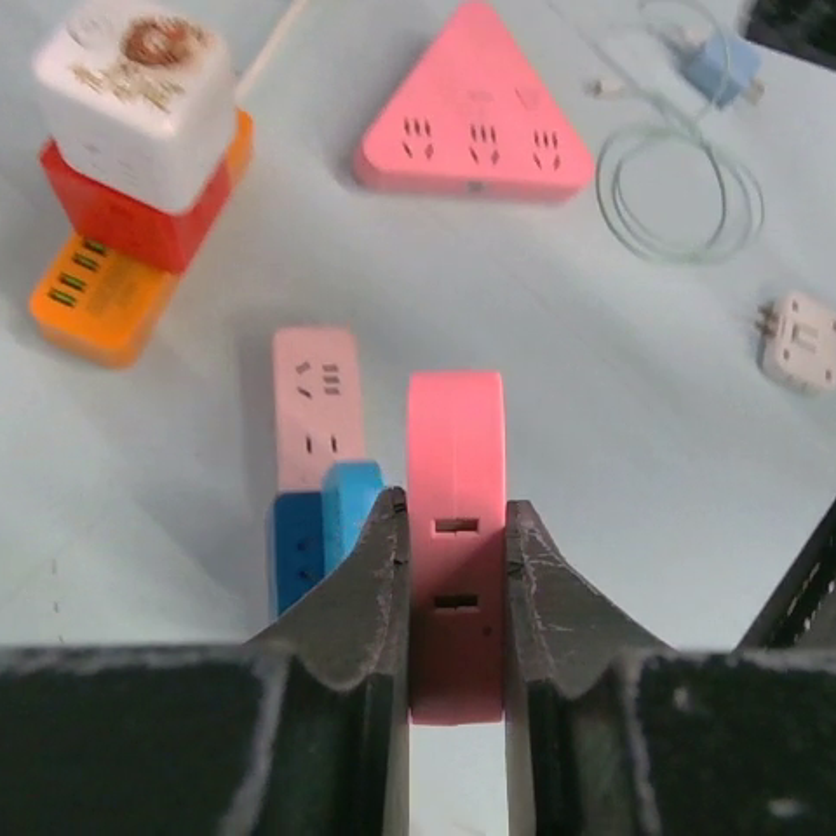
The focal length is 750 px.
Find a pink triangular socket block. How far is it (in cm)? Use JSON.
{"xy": [469, 134], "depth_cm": 45.6}
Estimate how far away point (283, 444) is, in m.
0.381
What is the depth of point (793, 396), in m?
0.527
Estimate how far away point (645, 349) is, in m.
0.497
